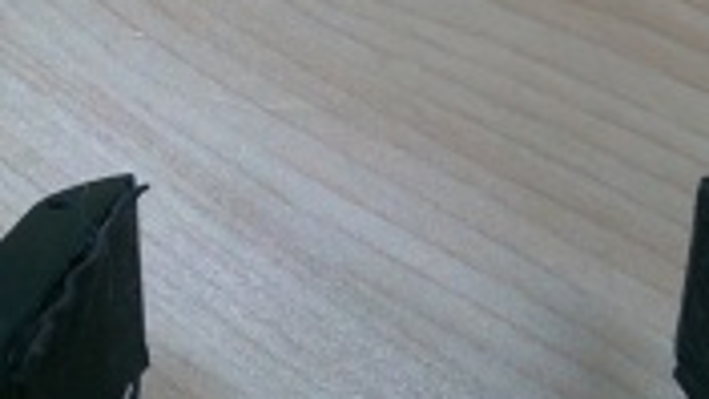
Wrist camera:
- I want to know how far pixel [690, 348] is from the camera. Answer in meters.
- Its depth is about 0.094 meters.
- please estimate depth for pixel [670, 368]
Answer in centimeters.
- The depth is 12.2 centimeters.
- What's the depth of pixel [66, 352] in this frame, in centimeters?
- 7.1 centimeters, roughly.
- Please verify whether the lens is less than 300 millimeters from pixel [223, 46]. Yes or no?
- Yes
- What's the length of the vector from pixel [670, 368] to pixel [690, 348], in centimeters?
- approx 3.0 centimeters
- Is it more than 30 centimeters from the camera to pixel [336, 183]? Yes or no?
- No
